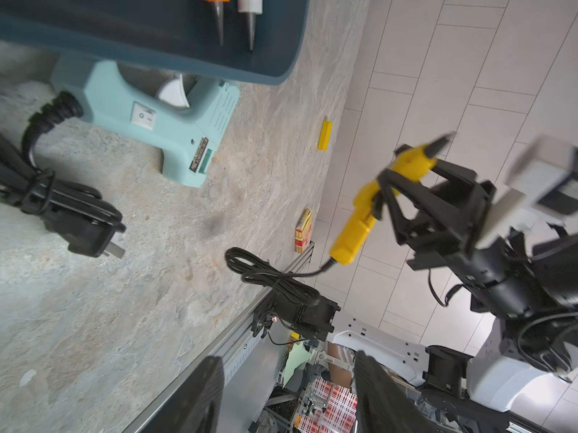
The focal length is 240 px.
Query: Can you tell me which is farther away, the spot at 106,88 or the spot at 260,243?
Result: The spot at 260,243.
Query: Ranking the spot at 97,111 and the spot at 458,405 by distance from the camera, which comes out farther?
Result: The spot at 458,405.
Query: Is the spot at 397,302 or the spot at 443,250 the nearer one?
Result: The spot at 443,250.
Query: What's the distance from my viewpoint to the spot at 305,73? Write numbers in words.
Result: Thirty-eight centimetres.
